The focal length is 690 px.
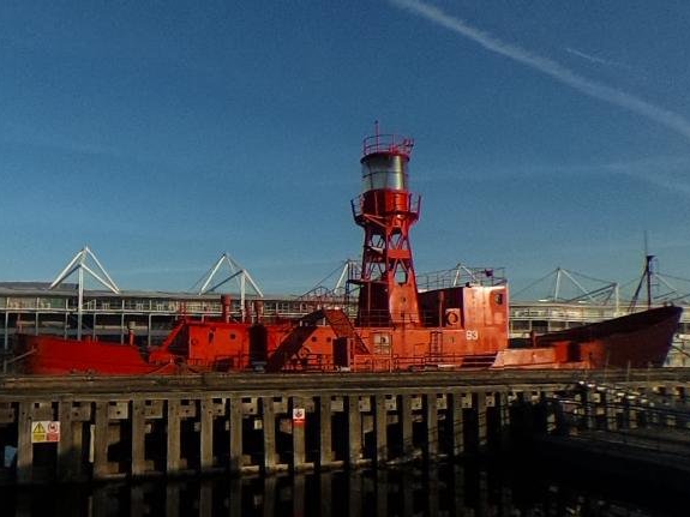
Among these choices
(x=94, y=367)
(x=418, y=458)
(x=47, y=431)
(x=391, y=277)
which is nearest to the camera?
(x=47, y=431)

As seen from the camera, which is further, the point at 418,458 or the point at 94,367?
the point at 94,367

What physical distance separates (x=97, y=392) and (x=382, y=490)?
33.0ft

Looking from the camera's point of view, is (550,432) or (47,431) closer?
(47,431)

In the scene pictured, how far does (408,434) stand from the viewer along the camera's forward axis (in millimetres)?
26015

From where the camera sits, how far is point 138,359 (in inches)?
1236

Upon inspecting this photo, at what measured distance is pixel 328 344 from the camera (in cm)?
3412

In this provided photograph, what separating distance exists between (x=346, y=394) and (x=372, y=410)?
1.33 metres

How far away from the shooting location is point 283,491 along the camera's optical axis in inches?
882

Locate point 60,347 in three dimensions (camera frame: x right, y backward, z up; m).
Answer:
(-12.53, -30.37, -3.91)

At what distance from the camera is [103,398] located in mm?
22781

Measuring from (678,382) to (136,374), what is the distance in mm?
24068

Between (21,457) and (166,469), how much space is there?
4.51 metres

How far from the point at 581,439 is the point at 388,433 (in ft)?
24.3

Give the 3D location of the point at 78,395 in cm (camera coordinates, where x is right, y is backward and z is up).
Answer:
(-876, -2267, -450)

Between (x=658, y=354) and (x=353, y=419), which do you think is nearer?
(x=353, y=419)

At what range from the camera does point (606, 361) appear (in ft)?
128

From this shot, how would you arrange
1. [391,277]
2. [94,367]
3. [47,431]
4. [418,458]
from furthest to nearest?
[391,277]
[94,367]
[418,458]
[47,431]

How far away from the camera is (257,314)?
36.8 metres

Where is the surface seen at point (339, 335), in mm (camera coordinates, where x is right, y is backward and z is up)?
(-291, -33406, -3723)

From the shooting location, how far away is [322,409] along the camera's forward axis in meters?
24.9

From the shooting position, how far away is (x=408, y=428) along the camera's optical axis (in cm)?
2605

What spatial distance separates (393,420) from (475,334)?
39.1 feet
